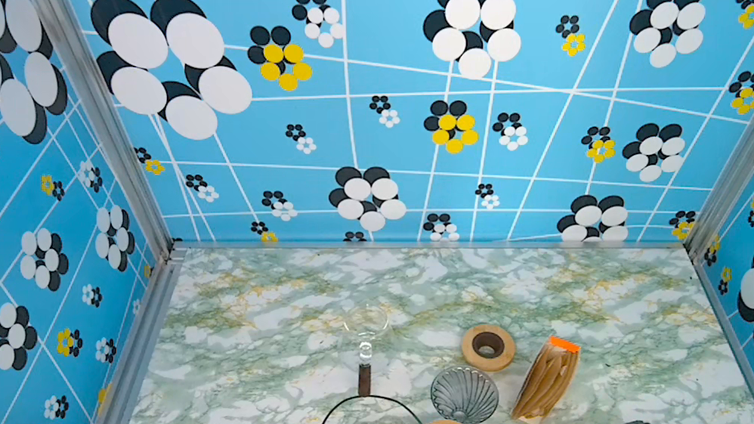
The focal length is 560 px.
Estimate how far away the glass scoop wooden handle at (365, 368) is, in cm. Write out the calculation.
Edges: (365, 340), (365, 396)
Real size ~ 10.0 cm
Apparent size = 396 - 340 = 56 px
Distance = focal length * real size / apparent size = 560 * 10.0 / 56 = 100.0 cm
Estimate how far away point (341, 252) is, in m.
1.227
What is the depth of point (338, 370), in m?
1.028
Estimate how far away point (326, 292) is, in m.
1.151
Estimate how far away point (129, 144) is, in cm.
106.8
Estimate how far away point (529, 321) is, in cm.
110.3
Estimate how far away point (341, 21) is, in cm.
90.4
